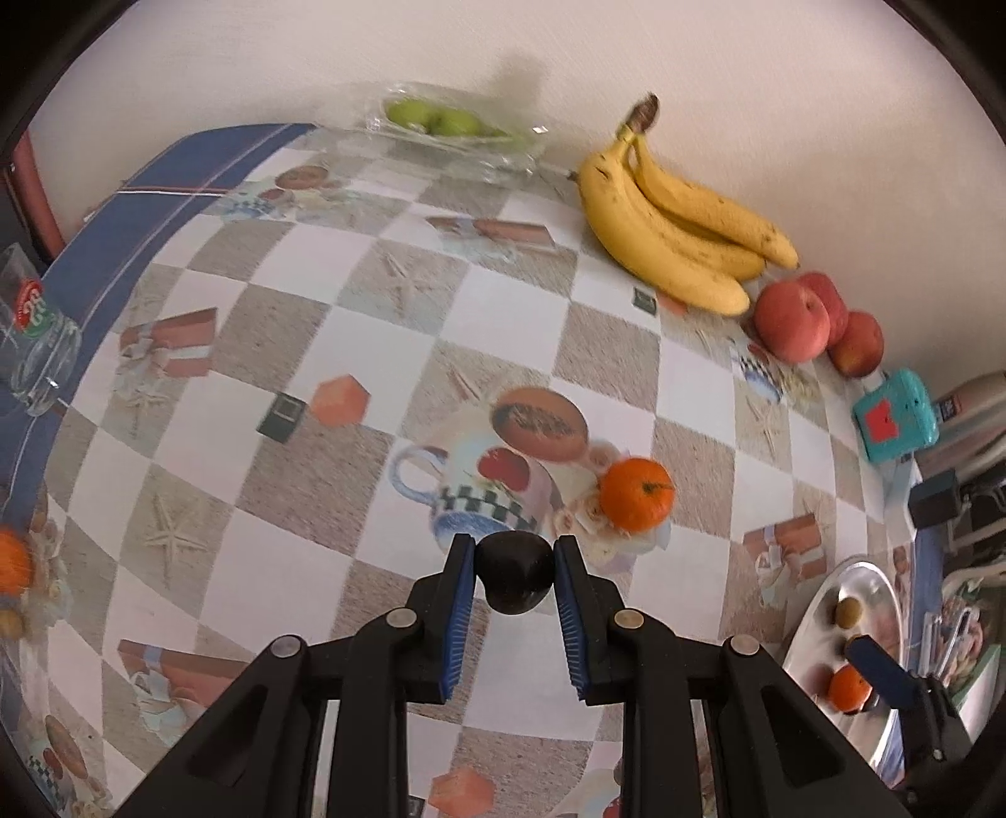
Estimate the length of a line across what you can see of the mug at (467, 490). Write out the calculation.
Physical size ≈ 6.6 cm
Opposite edges: (416, 501), (549, 473)
Apparent size = √((549 − 416)² + (501 − 473)²) = 136 px
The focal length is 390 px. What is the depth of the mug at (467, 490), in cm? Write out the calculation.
Distance = focal length × physical size / apparent size = 390 × 6.6 / 136 = 18.9 cm
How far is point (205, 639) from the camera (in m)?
0.122
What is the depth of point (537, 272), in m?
0.239
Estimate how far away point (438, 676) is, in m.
0.063
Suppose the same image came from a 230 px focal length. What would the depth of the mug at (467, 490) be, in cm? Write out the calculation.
Distance = focal length × physical size / apparent size = 230 × 6.6 / 136 = 11.2 cm
